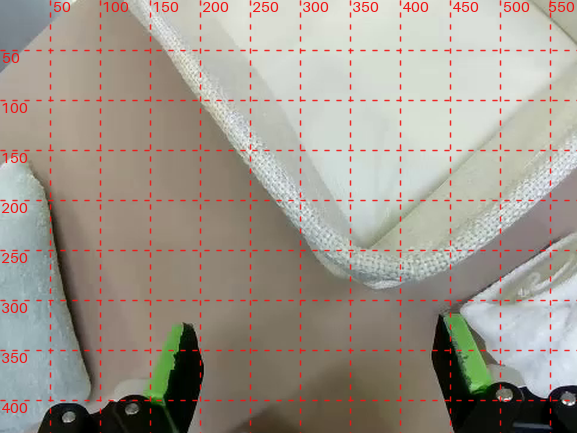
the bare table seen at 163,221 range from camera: 10.6 inches.
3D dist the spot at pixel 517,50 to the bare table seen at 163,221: 9.9 inches.
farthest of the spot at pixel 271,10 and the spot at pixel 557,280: The spot at pixel 271,10.
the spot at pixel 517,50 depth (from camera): 9.2 inches.
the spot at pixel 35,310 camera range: 9.1 inches.
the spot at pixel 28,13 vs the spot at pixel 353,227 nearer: The spot at pixel 353,227.
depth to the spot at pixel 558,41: 9.0 inches.
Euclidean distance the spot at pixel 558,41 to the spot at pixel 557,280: 6.5 inches.
